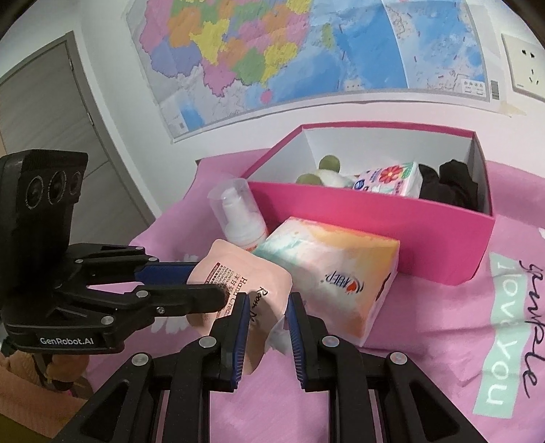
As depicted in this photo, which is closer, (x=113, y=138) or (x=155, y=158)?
(x=155, y=158)

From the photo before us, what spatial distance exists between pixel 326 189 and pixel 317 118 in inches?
9.79

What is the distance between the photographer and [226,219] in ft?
0.72

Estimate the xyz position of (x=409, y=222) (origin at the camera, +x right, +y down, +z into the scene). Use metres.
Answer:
(0.110, -0.001, 0.156)

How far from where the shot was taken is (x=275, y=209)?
0.26m

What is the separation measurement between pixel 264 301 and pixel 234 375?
6.1 cm

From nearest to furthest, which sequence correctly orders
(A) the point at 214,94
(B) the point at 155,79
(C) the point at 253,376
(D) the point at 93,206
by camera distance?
(C) the point at 253,376 → (A) the point at 214,94 → (B) the point at 155,79 → (D) the point at 93,206

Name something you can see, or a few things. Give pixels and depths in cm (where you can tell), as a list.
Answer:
- pink hand cream pouch (238, 270): 13.3 cm
- door (49, 124)
- open pink box (377, 208): 16.9 cm
- white pump bottle (238, 215): 21.5 cm
- pastel tissue pack (333, 262): 17.0 cm
- black cloth (450, 182): 17.2 cm

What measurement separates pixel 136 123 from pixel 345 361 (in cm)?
117.0

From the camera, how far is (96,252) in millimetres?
133

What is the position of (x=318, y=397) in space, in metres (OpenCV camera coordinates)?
(0.036, 0.134, 0.131)

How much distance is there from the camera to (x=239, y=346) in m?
0.07

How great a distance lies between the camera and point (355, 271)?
15.6 centimetres

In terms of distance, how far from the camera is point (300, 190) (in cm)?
21.4

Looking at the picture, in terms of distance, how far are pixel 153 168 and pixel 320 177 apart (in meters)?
1.07

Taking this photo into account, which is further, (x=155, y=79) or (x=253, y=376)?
(x=155, y=79)

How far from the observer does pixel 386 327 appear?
159 millimetres

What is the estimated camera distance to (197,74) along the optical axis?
0.47m
